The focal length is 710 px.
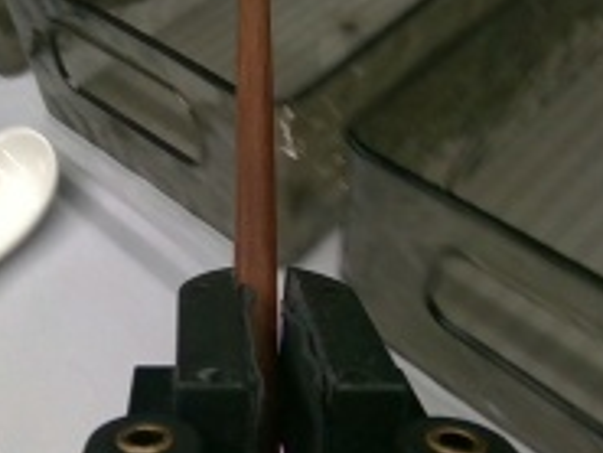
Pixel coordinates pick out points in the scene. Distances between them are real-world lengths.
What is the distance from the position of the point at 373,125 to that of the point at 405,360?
3.05 inches

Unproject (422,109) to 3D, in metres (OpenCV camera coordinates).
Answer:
(0.036, -0.036, 0.231)

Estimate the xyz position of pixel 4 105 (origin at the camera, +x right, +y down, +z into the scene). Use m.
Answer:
(-0.140, -0.057, 0.321)

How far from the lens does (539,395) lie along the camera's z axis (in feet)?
0.62

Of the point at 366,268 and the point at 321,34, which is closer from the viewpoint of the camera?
the point at 366,268

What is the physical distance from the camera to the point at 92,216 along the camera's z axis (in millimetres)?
273

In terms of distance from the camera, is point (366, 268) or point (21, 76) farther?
point (21, 76)

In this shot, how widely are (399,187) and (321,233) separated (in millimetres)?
79

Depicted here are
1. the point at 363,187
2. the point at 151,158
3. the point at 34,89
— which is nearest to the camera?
the point at 363,187

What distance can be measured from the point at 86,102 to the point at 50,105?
0.04 metres

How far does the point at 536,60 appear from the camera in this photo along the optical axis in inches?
11.28

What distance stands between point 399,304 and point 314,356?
136 millimetres

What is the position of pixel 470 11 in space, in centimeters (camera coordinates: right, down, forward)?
(5.3, -7.0, 24.7)

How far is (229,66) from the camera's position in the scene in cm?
33.3

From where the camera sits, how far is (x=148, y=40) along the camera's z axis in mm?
219

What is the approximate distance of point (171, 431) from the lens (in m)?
0.07

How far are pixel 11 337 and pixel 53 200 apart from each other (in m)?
0.07

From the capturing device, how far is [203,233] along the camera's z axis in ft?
0.88

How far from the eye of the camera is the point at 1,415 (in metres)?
0.22

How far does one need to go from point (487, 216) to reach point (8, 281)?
0.17m

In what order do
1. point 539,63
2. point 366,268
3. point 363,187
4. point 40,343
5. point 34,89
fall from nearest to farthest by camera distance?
point 363,187 < point 366,268 < point 40,343 < point 539,63 < point 34,89

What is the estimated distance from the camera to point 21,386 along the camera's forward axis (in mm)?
225

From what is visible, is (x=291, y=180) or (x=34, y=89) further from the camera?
(x=34, y=89)
